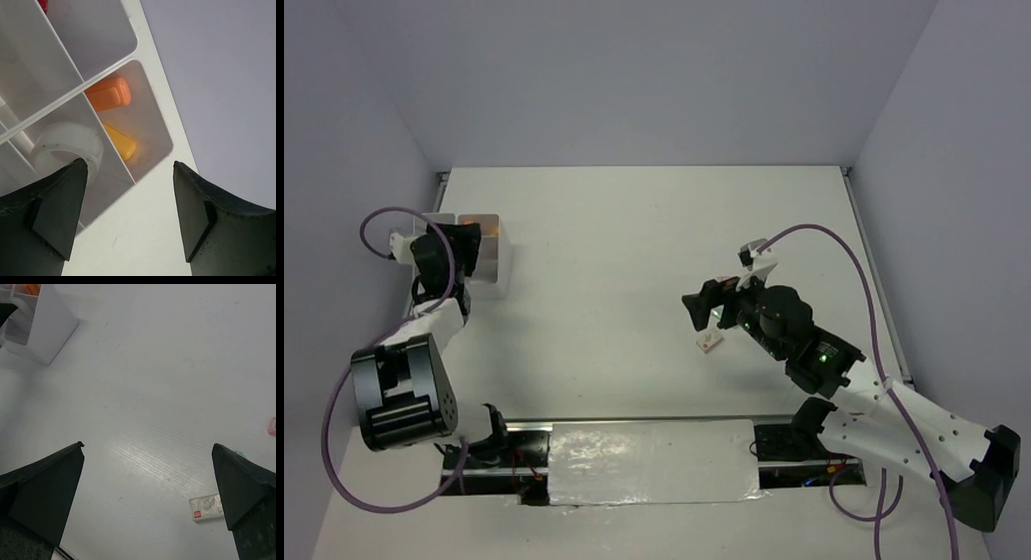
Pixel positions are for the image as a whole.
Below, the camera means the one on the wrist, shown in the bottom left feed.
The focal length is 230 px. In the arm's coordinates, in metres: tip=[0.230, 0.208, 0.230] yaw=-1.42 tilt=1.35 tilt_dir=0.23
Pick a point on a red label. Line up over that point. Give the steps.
Red label: at (197, 514)
Where the gripper would land: (196, 495)
Gap right in the image ≈ 0.001 m
Gap up in the image ≈ -0.026 m
Image right, in the arm's axes = (cos(yaw), sin(yaw)) = (cos(-1.42), sin(-1.42)) = (0.150, -0.989)
Image up, in the arm's axes = (-sin(yaw), cos(yaw)) = (0.989, 0.150)
Move = gap right × image right + gap up × image up = 0.001 × (0.150, -0.989) + (-0.026) × (0.989, 0.150) = (-0.026, -0.005) m
Goal = tip + move = (0.230, 0.208) + (-0.026, -0.005) = (0.204, 0.203) m
Length of the move = √((-0.026)² + (-0.005)²) = 0.026 m
Lined up to begin with (within 0.02 m)? 0.026 ≥ 0.02, so no
